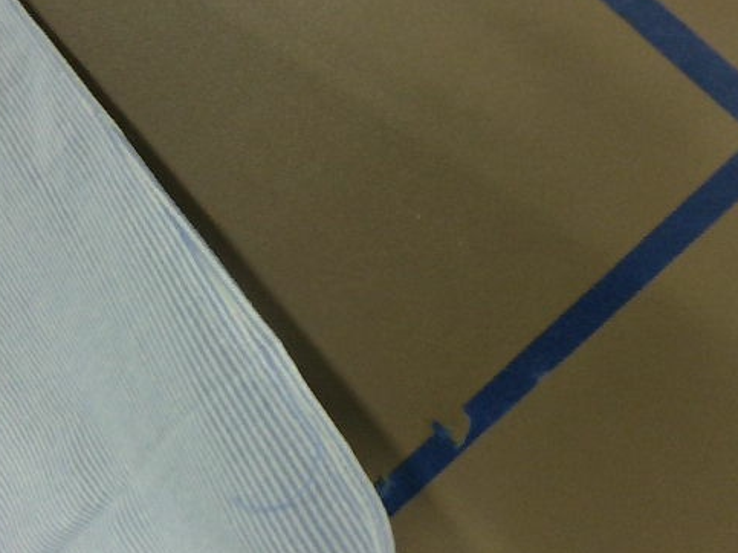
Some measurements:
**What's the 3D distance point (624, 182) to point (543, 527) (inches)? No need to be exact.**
Roughly 4 in

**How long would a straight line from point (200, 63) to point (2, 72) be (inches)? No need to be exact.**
Roughly 3 in

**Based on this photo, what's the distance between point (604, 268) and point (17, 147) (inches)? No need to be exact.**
Roughly 8 in

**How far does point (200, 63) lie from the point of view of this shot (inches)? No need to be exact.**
Roughly 9 in

